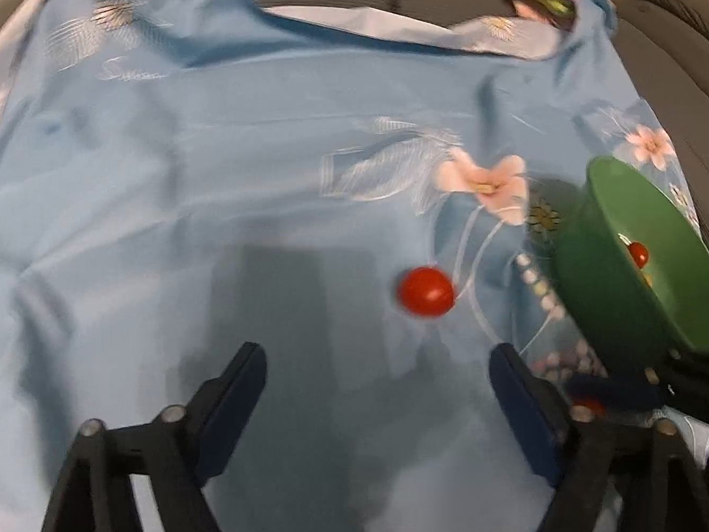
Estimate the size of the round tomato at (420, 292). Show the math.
True size ~ 3.2 cm
Edges: (395, 292), (455, 292)
Size in the image = 455 - 395 = 60 px
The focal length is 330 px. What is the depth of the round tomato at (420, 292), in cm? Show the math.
Distance from the camera = focal length * true size / size in the image = 330 * 3.2 / 60 = 17.6 cm
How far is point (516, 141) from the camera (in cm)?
34.5
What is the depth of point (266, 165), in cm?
18.4
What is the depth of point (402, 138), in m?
0.223
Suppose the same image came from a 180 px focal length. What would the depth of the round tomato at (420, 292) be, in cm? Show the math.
Distance from the camera = focal length * true size / size in the image = 180 * 3.2 / 60 = 9.6 cm
